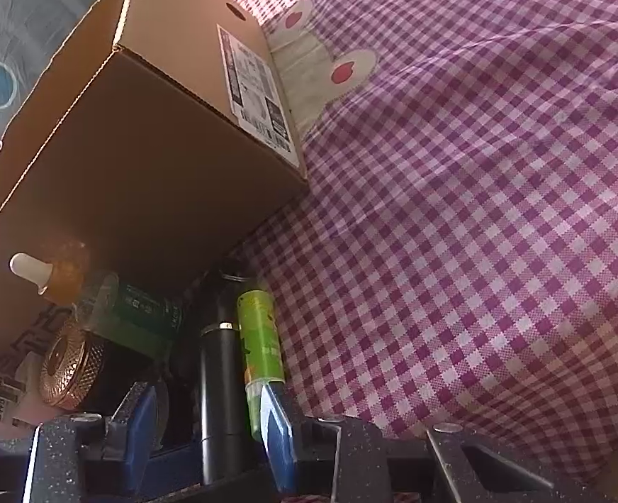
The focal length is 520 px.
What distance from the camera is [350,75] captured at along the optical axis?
0.256 meters

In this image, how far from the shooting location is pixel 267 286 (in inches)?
8.95

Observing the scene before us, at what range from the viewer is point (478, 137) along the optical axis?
0.605 feet

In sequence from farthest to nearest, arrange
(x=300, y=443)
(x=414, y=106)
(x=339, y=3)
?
(x=339, y=3) > (x=414, y=106) > (x=300, y=443)

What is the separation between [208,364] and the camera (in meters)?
0.197

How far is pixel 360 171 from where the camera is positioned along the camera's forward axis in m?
0.219

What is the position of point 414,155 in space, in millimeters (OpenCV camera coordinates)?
(42, -37, 204)

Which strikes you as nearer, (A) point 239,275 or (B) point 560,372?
(B) point 560,372

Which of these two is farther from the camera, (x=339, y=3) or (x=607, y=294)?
(x=339, y=3)

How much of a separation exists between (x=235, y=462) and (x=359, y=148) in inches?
5.50

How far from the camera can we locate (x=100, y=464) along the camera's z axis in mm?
85

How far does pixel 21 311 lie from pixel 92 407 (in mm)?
70

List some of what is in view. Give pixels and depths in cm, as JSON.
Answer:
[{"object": "black tube", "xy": [220, 388], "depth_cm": 18.3}]

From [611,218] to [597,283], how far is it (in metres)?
0.019

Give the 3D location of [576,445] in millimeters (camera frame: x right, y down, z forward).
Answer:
(98, 66, 162)

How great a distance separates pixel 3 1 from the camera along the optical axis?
4.161 feet

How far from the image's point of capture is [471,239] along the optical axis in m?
0.168

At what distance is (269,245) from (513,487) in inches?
6.95
